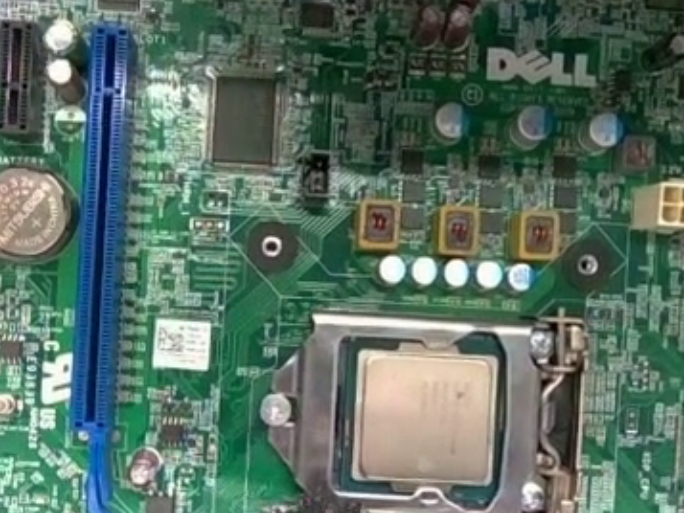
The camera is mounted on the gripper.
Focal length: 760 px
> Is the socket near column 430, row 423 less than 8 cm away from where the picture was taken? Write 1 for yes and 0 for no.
0
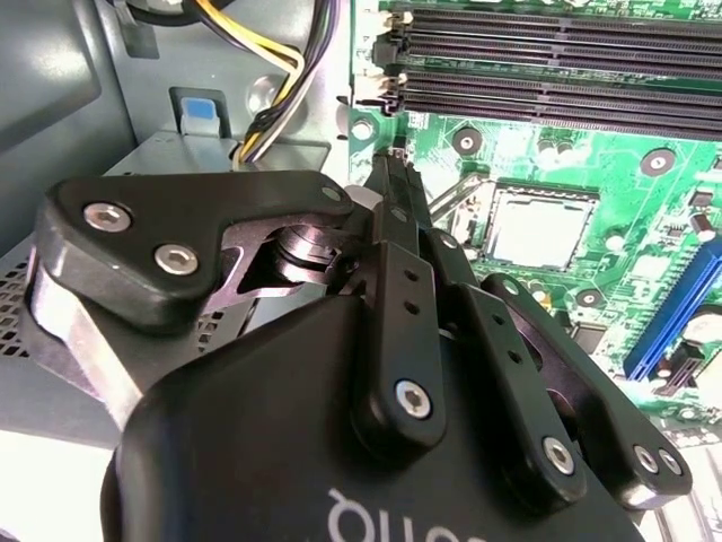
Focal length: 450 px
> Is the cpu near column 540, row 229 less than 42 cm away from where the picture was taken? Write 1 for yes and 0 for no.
1
